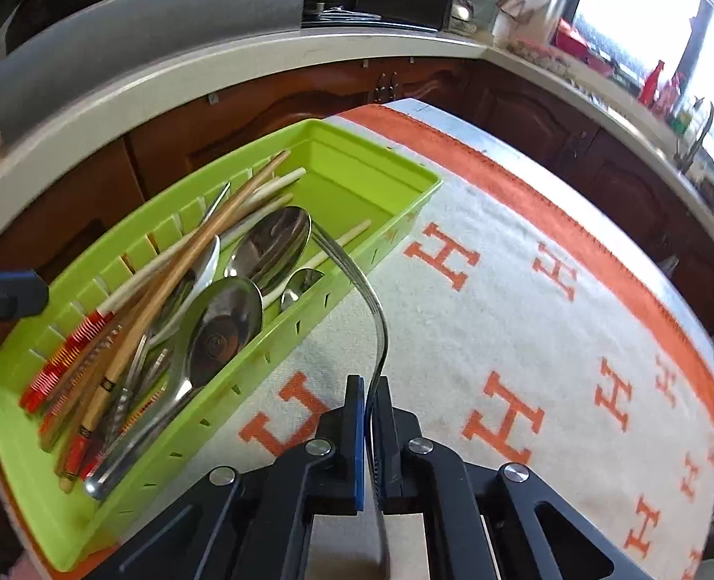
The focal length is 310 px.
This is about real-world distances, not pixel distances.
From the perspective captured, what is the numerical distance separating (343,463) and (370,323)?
89mm

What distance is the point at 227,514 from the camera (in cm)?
5.2

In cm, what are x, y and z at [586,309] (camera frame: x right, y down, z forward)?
(17.7, 1.2, 19.0)

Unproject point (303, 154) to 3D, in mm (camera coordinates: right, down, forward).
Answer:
(-41, -105, 219)

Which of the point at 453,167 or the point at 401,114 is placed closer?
the point at 453,167

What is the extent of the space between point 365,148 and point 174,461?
205 mm

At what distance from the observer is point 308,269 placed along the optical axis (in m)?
0.155

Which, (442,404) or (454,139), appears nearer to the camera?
(442,404)

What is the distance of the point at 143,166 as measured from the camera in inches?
9.27

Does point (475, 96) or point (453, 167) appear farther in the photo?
point (475, 96)

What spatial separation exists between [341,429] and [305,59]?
1.249 ft

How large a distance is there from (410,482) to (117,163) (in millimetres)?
327

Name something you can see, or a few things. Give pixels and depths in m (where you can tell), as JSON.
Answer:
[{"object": "green tray", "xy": [376, 168], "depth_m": 0.195}, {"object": "fork", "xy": [379, 318]}]

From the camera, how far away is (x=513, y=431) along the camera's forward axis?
0.131 metres

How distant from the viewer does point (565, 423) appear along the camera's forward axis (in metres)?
0.135

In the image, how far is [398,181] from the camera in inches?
7.45

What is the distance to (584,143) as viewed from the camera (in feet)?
1.805

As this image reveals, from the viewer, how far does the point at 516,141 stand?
0.682 m
